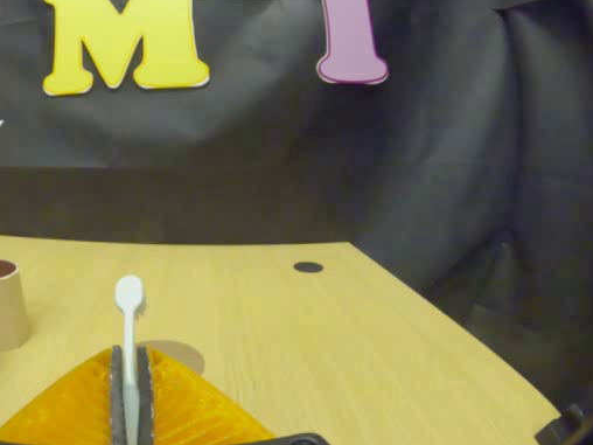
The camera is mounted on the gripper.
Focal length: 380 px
depth at the table near (376, 362) (centimeters) = 35.7
the spot at (356, 422)-the spot at (1, 118) closer to camera = spot at (356, 422)
viewer distance to the spot at (109, 76) (centimeters) = 61.6
3D dist the spot at (145, 139) to the table near (376, 362) (centimeters) = 58.4
depth to the spot at (145, 139) (centimeters) = 65.6
camera-to-spot at (44, 44) distance (centimeters) = 57.8
the spot at (188, 395) camera range (centimeters) = 10.8
line length the spot at (1, 118) to the spot at (312, 108) (centimeters) = 65.3
